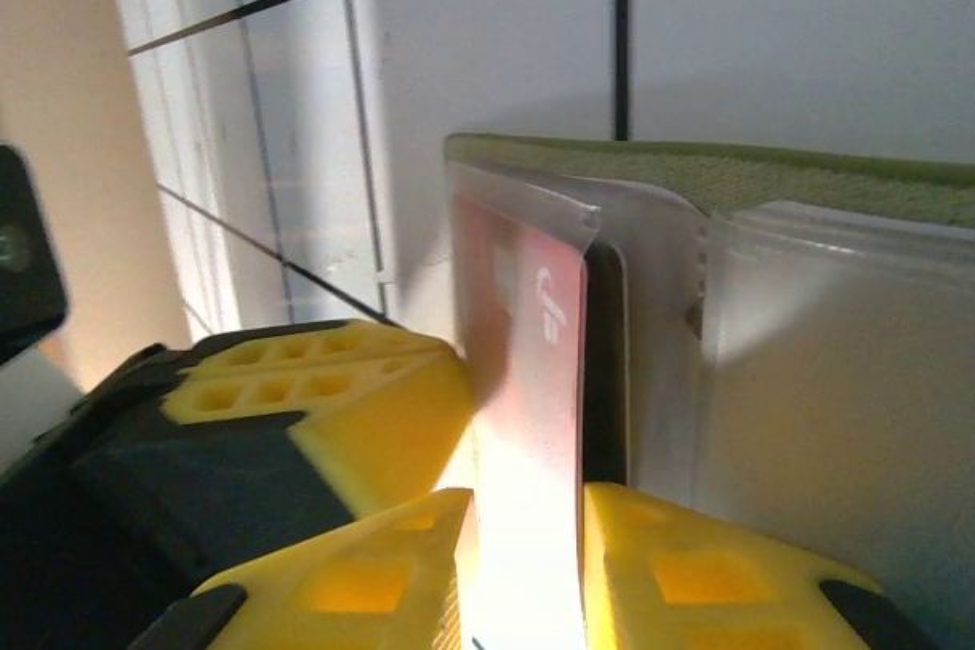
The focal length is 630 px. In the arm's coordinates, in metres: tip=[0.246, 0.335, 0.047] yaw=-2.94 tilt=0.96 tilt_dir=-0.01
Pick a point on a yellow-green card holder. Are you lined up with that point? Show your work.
Yellow-green card holder: at (769, 175)
Where the gripper would land if lowered straight down: (654, 457)
Error right in the picture ≈ 0.017 m
Error up in the picture ≈ 0.050 m
Picture right, in the arm's axes = (cos(yaw), sin(yaw)) = (cos(-2.94), sin(-2.94)) = (-0.980, -0.200)
Picture up, in the arm's axes = (-sin(yaw), cos(yaw)) = (0.200, -0.980)
Move = error right * picture right + error up * picture up = 0.017 * (-0.980, -0.200) + 0.050 * (0.200, -0.980) = (-0.007, -0.052) m
Target = tip + move = (0.246, 0.335) + (-0.007, -0.052) = (0.239, 0.283) m
Distance to move = sqrt((-0.007)^2 + (-0.052)^2) = 0.052 m
Lined up (within 0.02 m)? 0.052 >= 0.02, so no
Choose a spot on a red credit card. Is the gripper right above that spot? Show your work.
Red credit card: at (537, 375)
Where the gripper would land if lowered straight down: (654, 457)
Error right in the picture ≈ -0.026 m
Error up in the picture ≈ 0.007 m
Picture right, in the arm's axes = (cos(yaw), sin(yaw)) = (cos(-2.94), sin(-2.94)) = (-0.980, -0.200)
Picture up, in the arm's axes = (-sin(yaw), cos(yaw)) = (0.200, -0.980)
Move = error right * picture right + error up * picture up = -0.026 * (-0.980, -0.200) + 0.007 * (0.200, -0.980) = (0.027, -0.002) m
Target = tip + move = (0.246, 0.335) + (0.027, -0.002) = (0.273, 0.333) m
Distance to move = sqrt(0.027^2 + (-0.002)^2) = 0.027 m
Lined up (within 0.02 m)? 0.027 >= 0.02, so no
